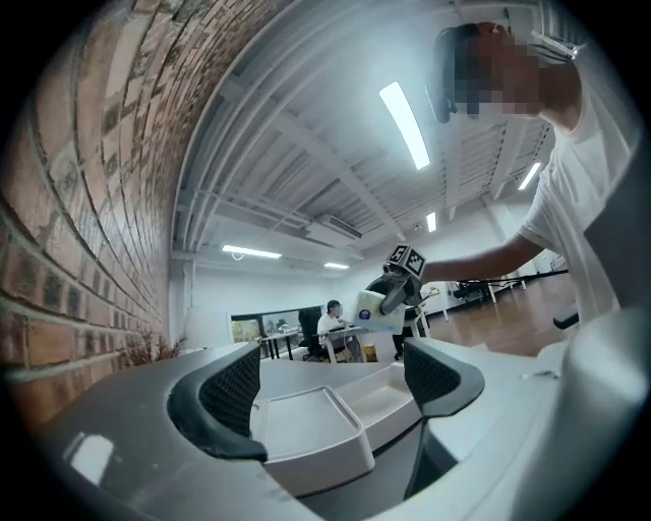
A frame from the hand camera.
Operator: Give an estimate of the distance between the surface at (x=362, y=375) and the surface at (x=235, y=307). Use m. Answer in a sentence.
Robot: The distance from the surface at (x=362, y=375) to the surface at (x=235, y=307) is 3.65 m.
Operator: How much distance separates the camera from the lifted tissue pack, in m? Answer in a sentence. If it isn't there, say not visible.
Robot: From the lens, the lifted tissue pack is about 0.32 m away.
Operator: How far back from the lens is the surface at (x=420, y=145), in m? Answer in a sentence.
Robot: The distance between the camera and the surface at (x=420, y=145) comes out to 1.31 m.
